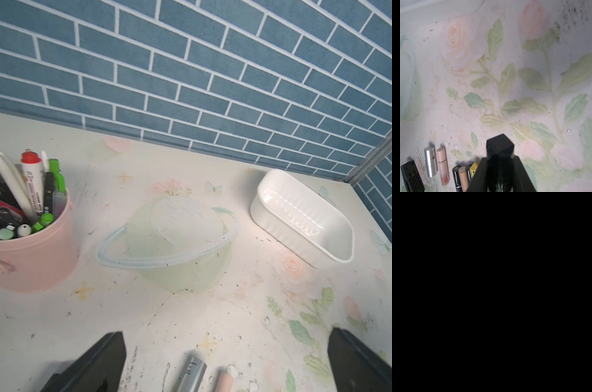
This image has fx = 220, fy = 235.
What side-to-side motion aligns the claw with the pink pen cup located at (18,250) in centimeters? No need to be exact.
left 20 cm

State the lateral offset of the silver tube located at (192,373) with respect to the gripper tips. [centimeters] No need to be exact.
left 4 cm

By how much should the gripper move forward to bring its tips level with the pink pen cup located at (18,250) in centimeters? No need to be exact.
roughly 11 cm

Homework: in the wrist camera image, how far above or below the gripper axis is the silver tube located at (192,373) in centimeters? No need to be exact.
down 21 cm

